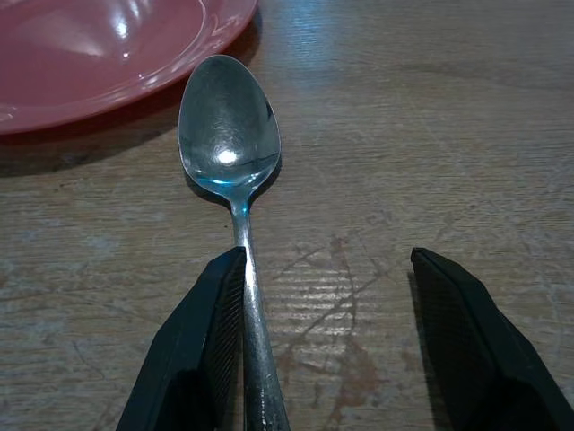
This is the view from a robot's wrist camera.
does the camera sit more than 300 millimetres from the spoon seen at (229, 148)
(Y/N) -> N
Say the depth of pixel (300, 314). (Unit: mm) Leave out the unit. -> 106
What's the as-the-crow-flies distance from the spoon seen at (229, 148) to pixel (300, 314) in mm? Leave out the unit. -> 62
For pixel (143, 118) and pixel (19, 399), whose distance to the camera is larger? -> pixel (143, 118)
So how far away from us is pixel (13, 262) in this picture in mm? Leave out the unit. -> 114
How far back from the lens is pixel (301, 217) in mm? Leave out the unit. -> 126
What's the camera's distance to pixel (491, 344) in mm? Leave out the unit. -> 69
Has pixel (16, 266) got more than 200 millimetres of space between it and the camera? (Y/N) -> N
